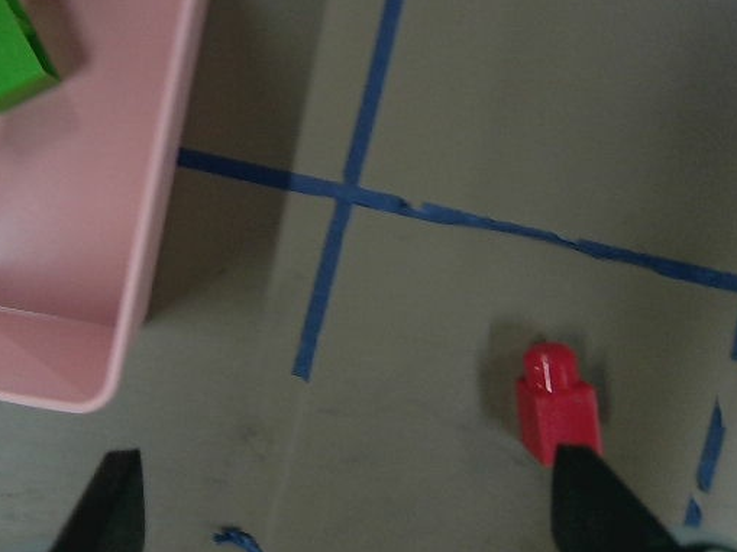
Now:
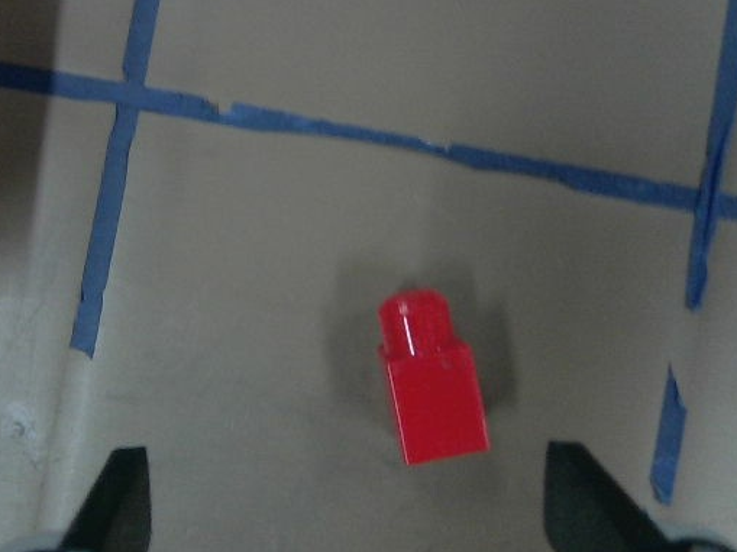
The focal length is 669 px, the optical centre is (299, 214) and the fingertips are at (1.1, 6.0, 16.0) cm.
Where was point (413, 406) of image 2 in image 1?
[550, 426]
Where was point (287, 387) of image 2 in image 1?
[448, 406]
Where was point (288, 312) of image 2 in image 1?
[453, 353]
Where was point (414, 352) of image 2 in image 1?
[551, 388]
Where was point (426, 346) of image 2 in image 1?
[560, 385]
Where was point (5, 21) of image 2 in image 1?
[256, 133]
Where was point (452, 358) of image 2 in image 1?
[578, 394]
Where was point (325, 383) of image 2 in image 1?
[475, 403]
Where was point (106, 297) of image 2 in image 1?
[320, 339]
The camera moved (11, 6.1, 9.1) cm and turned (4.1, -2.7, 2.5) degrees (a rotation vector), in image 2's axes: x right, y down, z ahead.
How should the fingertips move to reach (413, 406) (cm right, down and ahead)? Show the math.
Match in image 1: (550, 426)
Lens distortion: small
Corrected for the turn = (550, 426) rotated by (-4.1, 2.7, -2.5) degrees = (604, 472)
Parallax in x = 604 − 413 = 191 px
Pixels from centre = 604 − 299 = 305 px
Depth = (focal length × move right − pixels from centre × move ahead) / parallax = (669 × 11 − 305 × 9.1) / 191 = (7359 − 2775.5) / 191 = 4583.5 / 191 = 24.0 cm
Right of the camera = (x − centre x) × depth / focal length = (413 − 299) × 24.0 / 669 = 4.1 cm
Down from the camera = (y − centre y) × depth / focal length = (406 − 214) × 24.0 / 669 = 6.9 cm
Offset = (right, down, depth) − fingertips = (4.1, 6.9, 24.0) − (1.1, 6.0, 16.0) = (3.0, 0.9, 8.0) cm
If I closed now, would that point be between the fingertips? no
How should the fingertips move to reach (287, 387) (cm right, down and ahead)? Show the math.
Match in image 1: (448, 406)
Lens distortion: small
Corrected for the turn = (448, 406) rotated by (-4.1, 2.7, -2.5) degrees = (495, 454)
Parallax in x = 495 − 287 = 208 px
Pixels from centre = 495 − 299 = 196 px
Depth = (focal length × move right − pixels from centre × move ahead) / parallax = (669 × 11 − 196 × 9.1) / 208 = (7359 − 1783.6) / 208 = 5575.4 / 208 = 26.8 cm
Right of the camera = (x − centre x) × depth / focal length = (287 − 299) × 26.8 / 669 = -0.5 cm
Down from the camera = (y − centre y) × depth / focal length = (387 − 214) × 26.8 / 669 = 6.9 cm
Offset = (right, down, depth) − fingertips = (-0.5, 6.9, 26.8) − (1.1, 6.0, 16.0) = (-1.6, 0.9, 10.8) cm
If I closed now, would that point be between the fingertips? no
